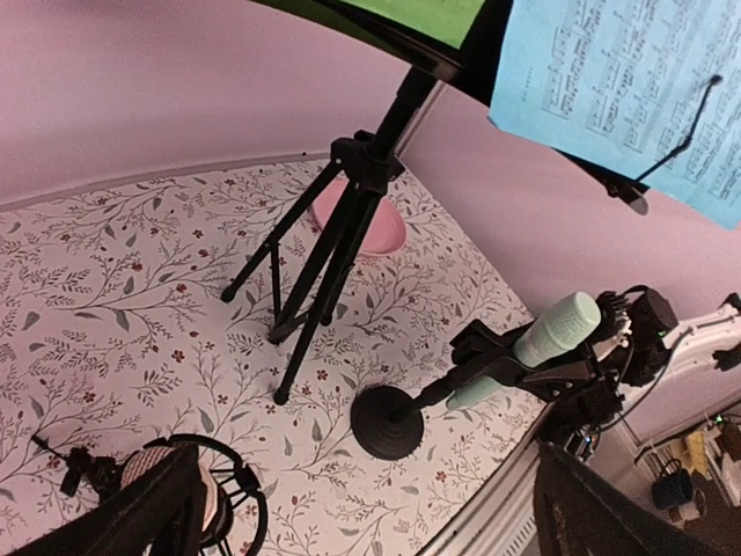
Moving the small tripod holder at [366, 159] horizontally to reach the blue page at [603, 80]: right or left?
right

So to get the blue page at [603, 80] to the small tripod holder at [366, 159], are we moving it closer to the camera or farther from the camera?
farther

